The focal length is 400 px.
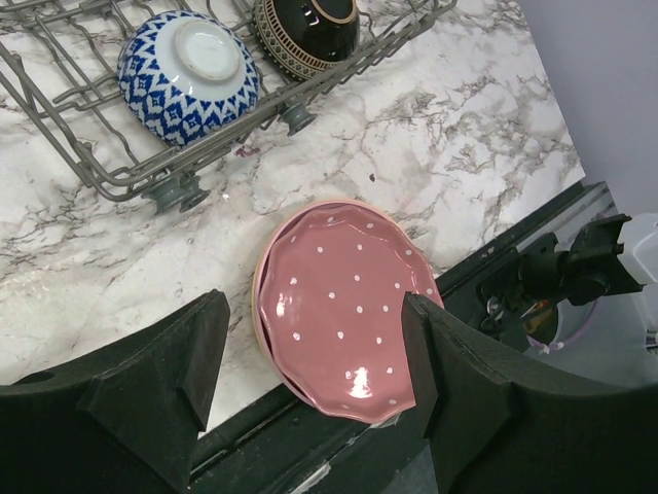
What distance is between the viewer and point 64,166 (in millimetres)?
305

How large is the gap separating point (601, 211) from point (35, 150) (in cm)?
81.7

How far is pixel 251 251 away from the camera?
371 mm

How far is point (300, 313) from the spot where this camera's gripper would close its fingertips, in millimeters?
205

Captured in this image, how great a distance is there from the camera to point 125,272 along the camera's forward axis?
316 millimetres

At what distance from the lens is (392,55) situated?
0.489m

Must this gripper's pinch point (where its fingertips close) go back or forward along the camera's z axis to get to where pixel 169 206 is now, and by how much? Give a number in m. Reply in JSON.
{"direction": "forward", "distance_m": 0.102}

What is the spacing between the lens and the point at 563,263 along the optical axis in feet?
1.621

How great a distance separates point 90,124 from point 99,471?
322 millimetres

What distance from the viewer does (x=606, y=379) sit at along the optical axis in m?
0.638

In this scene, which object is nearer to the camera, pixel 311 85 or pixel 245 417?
pixel 311 85

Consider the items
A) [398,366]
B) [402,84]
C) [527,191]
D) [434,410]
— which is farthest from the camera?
[527,191]

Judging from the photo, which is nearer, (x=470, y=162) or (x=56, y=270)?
(x=56, y=270)

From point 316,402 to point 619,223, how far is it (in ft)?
1.275

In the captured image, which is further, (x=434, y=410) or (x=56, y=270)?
(x=56, y=270)

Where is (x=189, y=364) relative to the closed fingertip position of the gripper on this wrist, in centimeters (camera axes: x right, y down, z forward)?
(-3.2, 1.2, -3.9)

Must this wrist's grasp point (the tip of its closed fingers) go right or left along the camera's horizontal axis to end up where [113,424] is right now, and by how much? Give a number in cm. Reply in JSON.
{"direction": "left", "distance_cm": 3.3}

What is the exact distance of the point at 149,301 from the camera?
32.1 cm

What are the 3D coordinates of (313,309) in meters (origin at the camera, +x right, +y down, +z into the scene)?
(-0.017, 0.051, 0.357)

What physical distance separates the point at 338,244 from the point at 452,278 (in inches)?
7.31

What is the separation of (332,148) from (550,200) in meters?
0.405

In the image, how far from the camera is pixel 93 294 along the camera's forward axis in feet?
0.991

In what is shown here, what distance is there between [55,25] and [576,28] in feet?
2.392

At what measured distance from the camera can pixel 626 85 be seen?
2.095ft

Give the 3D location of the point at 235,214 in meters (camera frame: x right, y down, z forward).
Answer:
(-0.088, -0.034, 0.369)

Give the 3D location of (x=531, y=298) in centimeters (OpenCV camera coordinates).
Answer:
(27.4, 6.5, 55.3)

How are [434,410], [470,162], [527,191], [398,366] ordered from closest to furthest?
1. [434,410]
2. [398,366]
3. [470,162]
4. [527,191]
